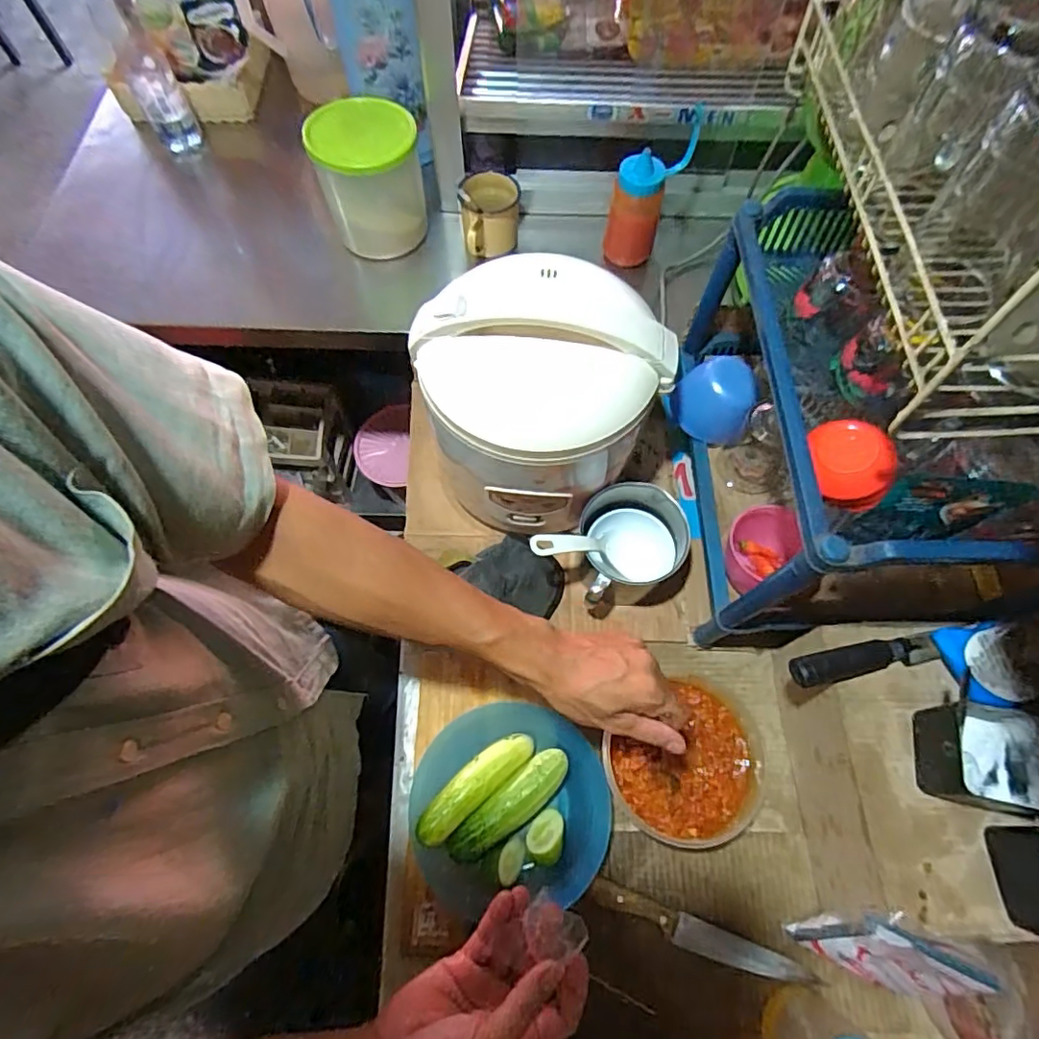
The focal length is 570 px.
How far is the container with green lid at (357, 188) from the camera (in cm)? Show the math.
Edge pixels: (364, 96), (364, 259)
Actual span across the line of sight ~ 22.4 cm
Apparent span = 259 - 96 = 163 px
Distance from the camera = focal length * actual span / apparent span = 570 * 22.4 / 163 = 78.3 cm
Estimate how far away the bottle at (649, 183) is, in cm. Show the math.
Edge pixels: (695, 107), (627, 269)
Actual span across the line of sight ~ 23.6 cm
Apparent span = sqrt((695 - 627)**2 + (269 - 107)**2) = 176 px
Distance from the camera = focal length * actual span / apparent span = 570 * 23.6 / 176 = 76.4 cm
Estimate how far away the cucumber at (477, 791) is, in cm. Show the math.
Edge pixels: (417, 840), (525, 734)
Actual span across the line of sight ~ 15.5 cm
Apparent span = sqrt((525 - 417)**2 + (840 - 734)**2) = 151 px
Distance from the camera = focal length * actual span / apparent span = 570 * 15.5 / 151 = 58.5 cm
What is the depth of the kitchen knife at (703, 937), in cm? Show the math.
Edge pixels: (591, 886), (812, 983)
Actual span across the line of sight ~ 23.4 cm
Apparent span = sqrt((812 - 591)**2 + (983 - 886)**2) = 241 px
Distance from the camera = focal length * actual span / apparent span = 570 * 23.4 / 241 = 55.3 cm
